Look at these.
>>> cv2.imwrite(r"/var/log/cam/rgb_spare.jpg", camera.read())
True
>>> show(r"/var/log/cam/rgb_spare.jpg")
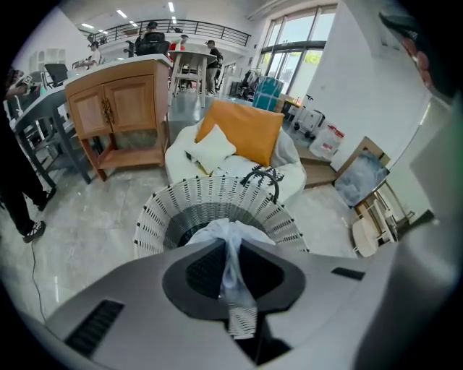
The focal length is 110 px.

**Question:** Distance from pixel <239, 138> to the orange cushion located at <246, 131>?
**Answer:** approximately 6.3 centimetres

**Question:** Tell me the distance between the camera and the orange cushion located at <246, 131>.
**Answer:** approximately 63.9 centimetres

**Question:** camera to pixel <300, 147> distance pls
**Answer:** approximately 155.5 centimetres

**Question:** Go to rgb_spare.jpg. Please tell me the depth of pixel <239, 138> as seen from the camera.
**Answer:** approximately 64.5 centimetres

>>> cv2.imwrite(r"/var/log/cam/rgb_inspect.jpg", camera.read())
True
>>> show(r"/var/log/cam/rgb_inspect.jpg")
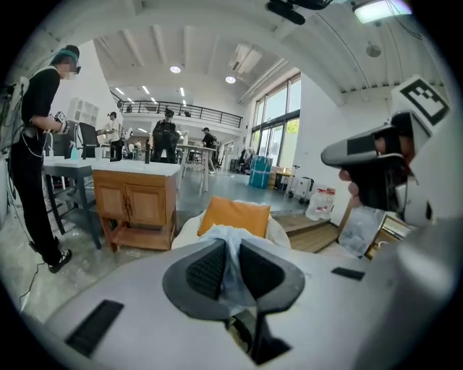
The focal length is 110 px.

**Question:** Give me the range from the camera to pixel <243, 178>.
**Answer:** approximately 450.6 centimetres

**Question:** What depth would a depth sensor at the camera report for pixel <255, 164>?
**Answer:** approximately 311.4 centimetres

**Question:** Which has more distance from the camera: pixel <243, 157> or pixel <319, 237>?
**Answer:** pixel <243, 157>

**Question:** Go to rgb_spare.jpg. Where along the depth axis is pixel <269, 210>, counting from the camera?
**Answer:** approximately 35.7 centimetres

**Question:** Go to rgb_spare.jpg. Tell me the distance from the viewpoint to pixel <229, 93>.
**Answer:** approximately 521.3 centimetres

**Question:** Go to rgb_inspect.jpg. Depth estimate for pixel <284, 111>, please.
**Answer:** approximately 369.6 centimetres

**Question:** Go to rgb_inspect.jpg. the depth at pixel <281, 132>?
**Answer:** approximately 387.9 centimetres

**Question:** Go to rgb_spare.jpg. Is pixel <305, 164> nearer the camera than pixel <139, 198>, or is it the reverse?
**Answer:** pixel <139, 198>

